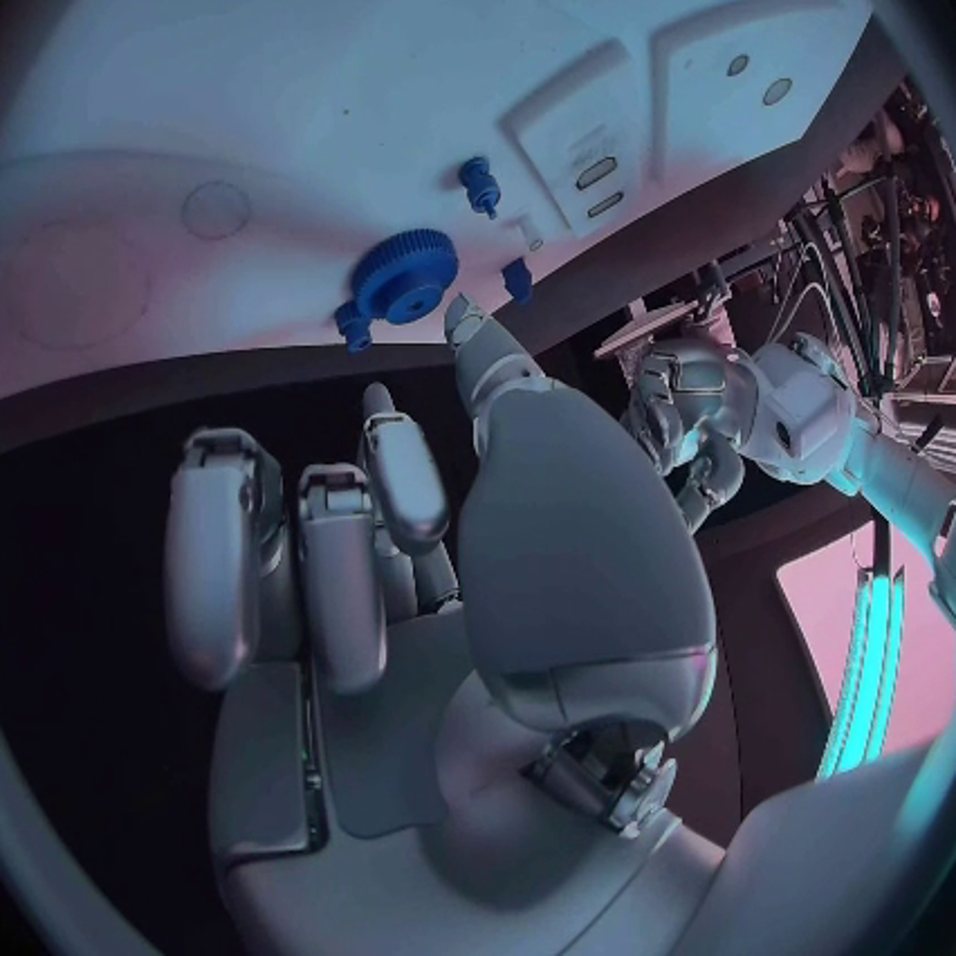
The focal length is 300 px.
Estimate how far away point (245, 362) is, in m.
0.17
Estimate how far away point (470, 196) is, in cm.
11.1
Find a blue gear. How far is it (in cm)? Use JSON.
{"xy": [411, 272], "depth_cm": 14.2}
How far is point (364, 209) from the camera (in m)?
0.11
